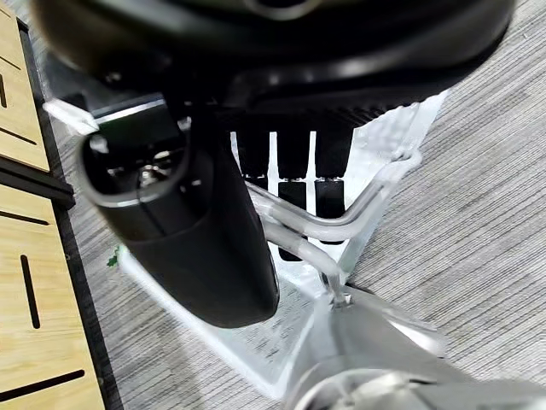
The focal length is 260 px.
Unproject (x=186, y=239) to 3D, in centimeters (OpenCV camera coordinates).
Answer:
(-2.1, 0.7, 6.2)

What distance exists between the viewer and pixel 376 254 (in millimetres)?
594

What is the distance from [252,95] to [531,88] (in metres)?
0.83

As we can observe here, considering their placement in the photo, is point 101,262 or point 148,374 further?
point 101,262

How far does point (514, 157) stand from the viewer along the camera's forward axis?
22.17 inches

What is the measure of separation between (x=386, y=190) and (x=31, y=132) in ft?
4.07

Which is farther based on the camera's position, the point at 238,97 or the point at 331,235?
the point at 331,235

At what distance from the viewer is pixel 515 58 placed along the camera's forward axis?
0.61 m

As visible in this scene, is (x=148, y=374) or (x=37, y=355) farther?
(x=148, y=374)

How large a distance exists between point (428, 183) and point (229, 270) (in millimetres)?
653

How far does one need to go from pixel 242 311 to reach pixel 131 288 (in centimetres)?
80.8

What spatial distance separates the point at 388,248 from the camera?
1.939 ft

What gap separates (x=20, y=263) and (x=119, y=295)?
9.64 inches

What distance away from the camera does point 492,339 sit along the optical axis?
1.629 ft

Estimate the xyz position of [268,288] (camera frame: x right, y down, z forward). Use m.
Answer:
(-0.002, 0.027, 0.092)

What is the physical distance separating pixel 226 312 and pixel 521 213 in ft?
2.29

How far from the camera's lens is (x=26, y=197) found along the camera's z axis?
2.517ft

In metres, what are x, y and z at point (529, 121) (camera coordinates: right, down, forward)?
(0.571, -0.202, 0.570)

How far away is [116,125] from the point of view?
0.06m

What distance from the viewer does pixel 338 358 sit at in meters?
0.12

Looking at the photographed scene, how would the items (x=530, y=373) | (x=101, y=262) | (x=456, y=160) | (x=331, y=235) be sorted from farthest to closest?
1. (x=101, y=262)
2. (x=456, y=160)
3. (x=530, y=373)
4. (x=331, y=235)

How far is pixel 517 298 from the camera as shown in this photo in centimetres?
50.2

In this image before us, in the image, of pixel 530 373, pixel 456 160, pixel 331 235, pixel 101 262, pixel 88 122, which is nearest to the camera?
pixel 88 122
